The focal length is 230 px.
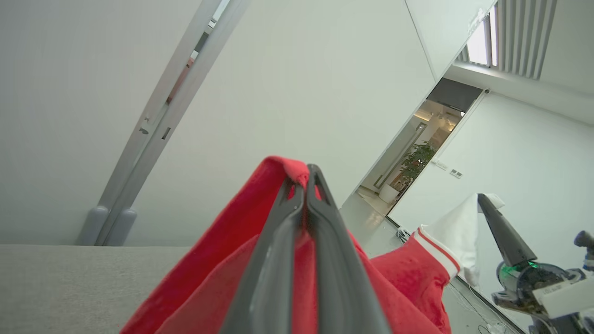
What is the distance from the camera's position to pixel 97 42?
413 millimetres

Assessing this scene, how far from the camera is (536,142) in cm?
244.4

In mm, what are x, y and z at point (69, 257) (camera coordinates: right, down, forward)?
(-324, 141, 306)

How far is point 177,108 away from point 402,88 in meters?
0.93

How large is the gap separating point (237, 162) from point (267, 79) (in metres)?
0.28

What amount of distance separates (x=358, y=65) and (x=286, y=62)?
299 millimetres

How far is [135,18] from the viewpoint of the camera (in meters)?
0.43

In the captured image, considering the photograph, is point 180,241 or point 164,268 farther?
point 180,241

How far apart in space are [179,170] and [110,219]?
219 mm

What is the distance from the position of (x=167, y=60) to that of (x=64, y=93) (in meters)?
0.20

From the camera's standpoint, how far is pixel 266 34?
0.58m

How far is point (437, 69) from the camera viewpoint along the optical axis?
106.2cm

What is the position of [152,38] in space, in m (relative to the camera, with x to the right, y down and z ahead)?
(-0.297, -0.250, 0.458)

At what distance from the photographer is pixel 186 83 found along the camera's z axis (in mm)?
539

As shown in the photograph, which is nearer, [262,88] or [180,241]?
[262,88]

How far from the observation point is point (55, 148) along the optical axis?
45.3cm

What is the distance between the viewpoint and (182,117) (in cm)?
57.0

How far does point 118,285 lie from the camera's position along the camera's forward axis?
309 millimetres

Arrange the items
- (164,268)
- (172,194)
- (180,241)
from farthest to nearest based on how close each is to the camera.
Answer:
1. (180,241)
2. (172,194)
3. (164,268)

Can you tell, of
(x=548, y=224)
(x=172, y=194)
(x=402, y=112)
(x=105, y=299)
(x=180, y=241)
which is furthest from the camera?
(x=548, y=224)

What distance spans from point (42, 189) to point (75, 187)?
0.06m

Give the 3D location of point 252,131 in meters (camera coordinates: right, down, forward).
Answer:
(-0.136, -0.088, 0.703)

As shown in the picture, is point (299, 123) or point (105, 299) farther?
point (299, 123)
